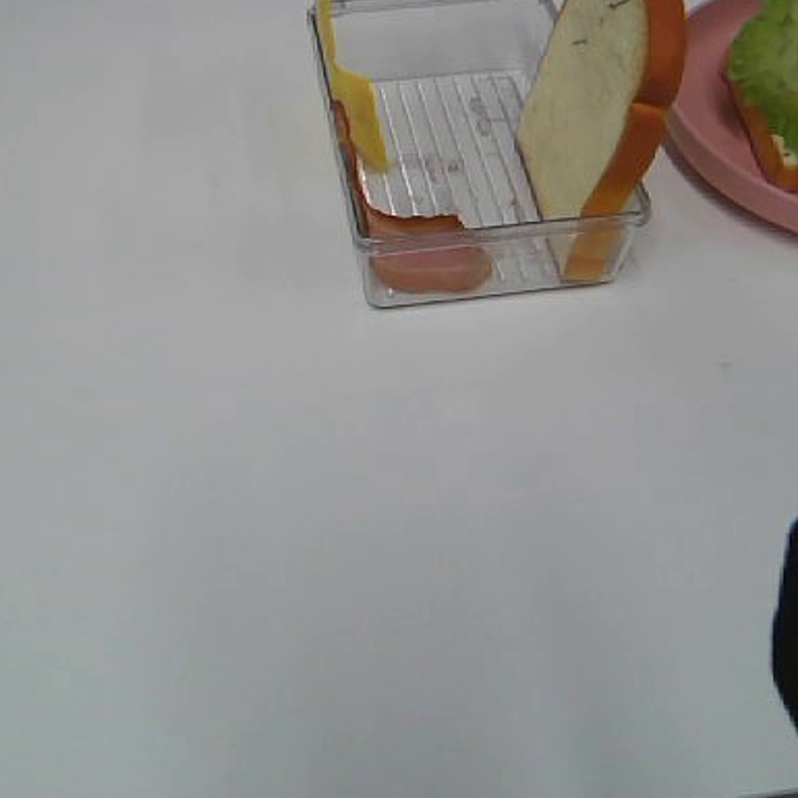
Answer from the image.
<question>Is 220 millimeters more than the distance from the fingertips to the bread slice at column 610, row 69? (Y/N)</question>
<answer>N.</answer>
